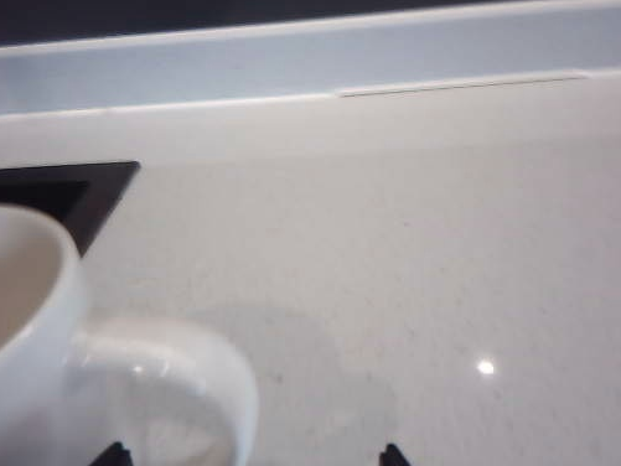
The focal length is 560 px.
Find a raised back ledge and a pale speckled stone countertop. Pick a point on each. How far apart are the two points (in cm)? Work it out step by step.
Raised back ledge: pixel (404, 43), depth ≈ 43.9 cm
Pale speckled stone countertop: pixel (465, 273), depth ≈ 26.3 cm
Gap in the image plane ≈ 17.0 cm
Depth gap = 43.9 − 26.3 = 17.6 cm
Distance = √(gap in the image plane² + depth gap²) = √(17.0² + 17.6²) = 24.5 cm
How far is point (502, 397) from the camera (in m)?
0.204
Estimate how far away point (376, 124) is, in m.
0.409
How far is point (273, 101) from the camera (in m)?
0.464
